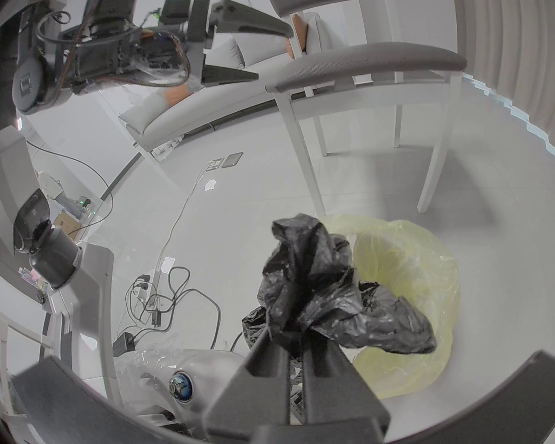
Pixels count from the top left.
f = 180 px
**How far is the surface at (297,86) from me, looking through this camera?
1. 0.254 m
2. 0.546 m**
1

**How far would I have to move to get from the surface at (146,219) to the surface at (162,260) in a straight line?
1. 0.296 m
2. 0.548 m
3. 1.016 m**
2

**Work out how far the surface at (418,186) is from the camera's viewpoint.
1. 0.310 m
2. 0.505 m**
2

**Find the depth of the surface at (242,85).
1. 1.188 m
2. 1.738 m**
1

